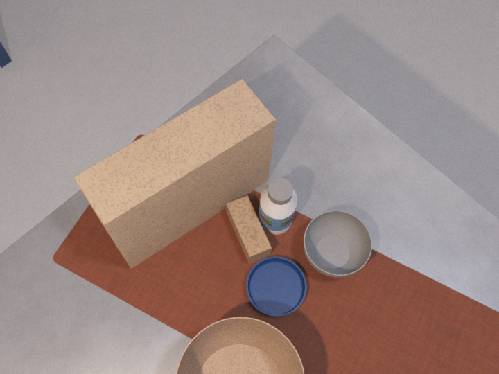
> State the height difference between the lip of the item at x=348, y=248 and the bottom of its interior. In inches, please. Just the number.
1.6
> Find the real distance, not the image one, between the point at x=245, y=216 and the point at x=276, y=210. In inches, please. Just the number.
2.3
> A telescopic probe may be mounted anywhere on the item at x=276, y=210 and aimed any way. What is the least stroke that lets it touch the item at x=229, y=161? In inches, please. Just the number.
1.1
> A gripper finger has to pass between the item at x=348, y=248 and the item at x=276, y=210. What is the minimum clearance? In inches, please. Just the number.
0.9
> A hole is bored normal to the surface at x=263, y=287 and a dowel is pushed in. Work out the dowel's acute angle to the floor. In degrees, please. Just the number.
90
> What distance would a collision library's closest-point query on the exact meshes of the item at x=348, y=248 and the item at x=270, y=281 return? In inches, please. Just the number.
0.6
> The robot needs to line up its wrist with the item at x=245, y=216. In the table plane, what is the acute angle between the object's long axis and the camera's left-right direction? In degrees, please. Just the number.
67
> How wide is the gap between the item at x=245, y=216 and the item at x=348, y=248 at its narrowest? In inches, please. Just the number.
1.6
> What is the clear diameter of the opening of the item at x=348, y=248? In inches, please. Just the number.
3.3
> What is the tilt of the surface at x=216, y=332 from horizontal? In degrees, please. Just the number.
83
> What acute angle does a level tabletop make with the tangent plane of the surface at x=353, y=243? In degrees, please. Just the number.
45
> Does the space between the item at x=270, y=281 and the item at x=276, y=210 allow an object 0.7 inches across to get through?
Yes.
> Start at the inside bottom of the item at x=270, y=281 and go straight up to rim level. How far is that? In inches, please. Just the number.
0.4
